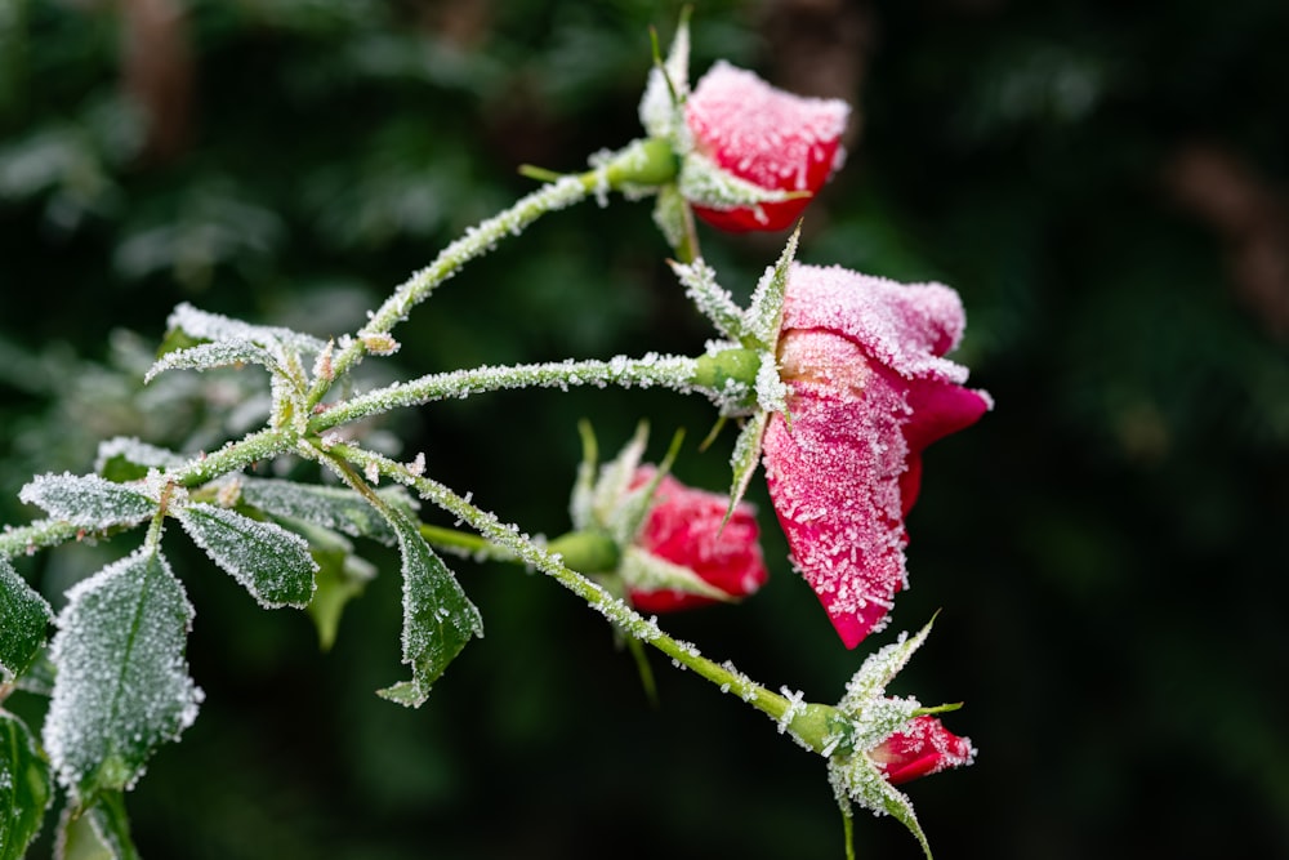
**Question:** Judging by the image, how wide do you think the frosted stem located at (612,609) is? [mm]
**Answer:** Somewhere near 3 mm.

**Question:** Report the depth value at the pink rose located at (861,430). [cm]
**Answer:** Looks like 28 cm.

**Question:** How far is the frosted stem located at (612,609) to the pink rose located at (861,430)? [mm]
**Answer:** I'd say 45 mm.

